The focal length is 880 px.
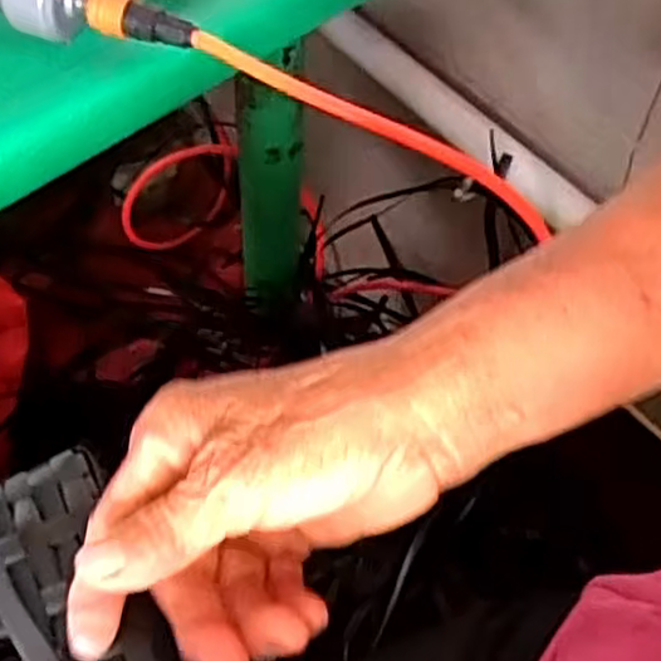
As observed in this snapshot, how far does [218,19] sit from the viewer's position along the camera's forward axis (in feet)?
1.968

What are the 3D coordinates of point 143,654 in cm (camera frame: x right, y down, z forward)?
(-5.9, 10.4, 27.3)

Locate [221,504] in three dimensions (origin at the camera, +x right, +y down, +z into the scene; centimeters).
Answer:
(-3.0, 4.9, 24.4)

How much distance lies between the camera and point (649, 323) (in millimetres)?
299

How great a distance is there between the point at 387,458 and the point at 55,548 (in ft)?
0.399

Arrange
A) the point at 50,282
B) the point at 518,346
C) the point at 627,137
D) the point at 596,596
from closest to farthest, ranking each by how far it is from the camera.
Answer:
the point at 518,346 → the point at 596,596 → the point at 627,137 → the point at 50,282

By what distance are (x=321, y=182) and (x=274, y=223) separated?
13.0 cm

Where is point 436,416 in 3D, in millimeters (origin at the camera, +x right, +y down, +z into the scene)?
(30, 25, 260)

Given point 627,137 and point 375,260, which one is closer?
point 627,137

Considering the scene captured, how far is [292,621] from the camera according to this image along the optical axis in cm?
25.0

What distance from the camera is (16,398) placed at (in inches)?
33.51

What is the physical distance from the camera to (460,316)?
0.894 feet

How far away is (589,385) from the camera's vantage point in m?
0.296

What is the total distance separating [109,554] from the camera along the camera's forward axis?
24.8cm

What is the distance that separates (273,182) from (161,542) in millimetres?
606

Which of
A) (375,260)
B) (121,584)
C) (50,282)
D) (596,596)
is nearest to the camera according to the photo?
(121,584)

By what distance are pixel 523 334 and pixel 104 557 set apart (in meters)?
0.142

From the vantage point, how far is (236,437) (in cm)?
24.9

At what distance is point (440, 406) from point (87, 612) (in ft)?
0.412

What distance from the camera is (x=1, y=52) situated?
1.746 ft

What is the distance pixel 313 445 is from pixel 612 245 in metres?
0.123

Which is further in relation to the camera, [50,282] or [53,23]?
[50,282]

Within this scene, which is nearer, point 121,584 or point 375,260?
point 121,584
